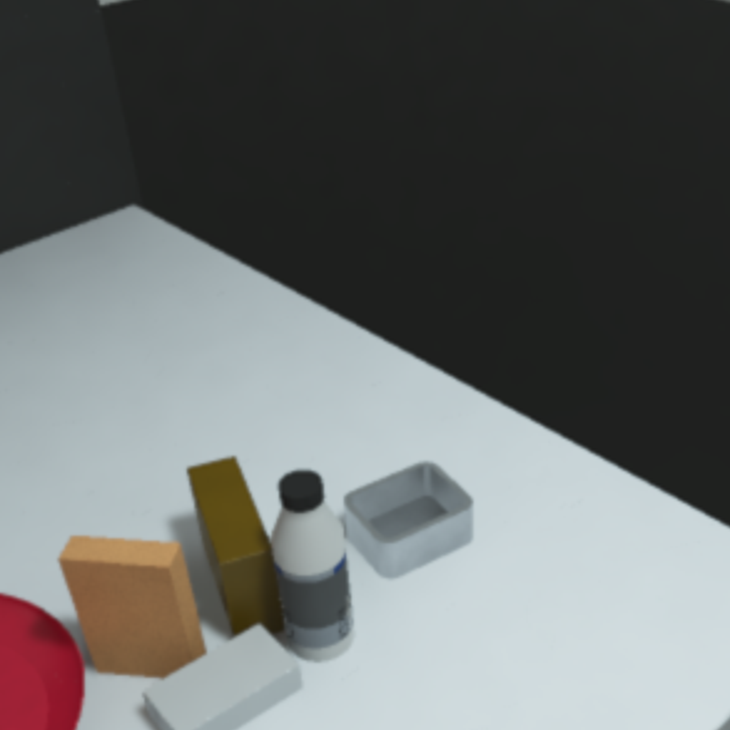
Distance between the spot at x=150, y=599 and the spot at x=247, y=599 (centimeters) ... 8
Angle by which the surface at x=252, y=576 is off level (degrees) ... 90
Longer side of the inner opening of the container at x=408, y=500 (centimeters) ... 8
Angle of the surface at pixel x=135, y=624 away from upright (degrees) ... 0
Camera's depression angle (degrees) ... 33
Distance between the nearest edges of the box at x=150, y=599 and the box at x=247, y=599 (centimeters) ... 2
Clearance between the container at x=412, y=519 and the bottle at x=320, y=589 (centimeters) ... 5
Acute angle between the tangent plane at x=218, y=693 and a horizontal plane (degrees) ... 1
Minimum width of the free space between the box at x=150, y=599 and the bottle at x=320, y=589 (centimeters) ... 6
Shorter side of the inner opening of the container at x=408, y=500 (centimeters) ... 6
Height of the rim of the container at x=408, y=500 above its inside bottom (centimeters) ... 3
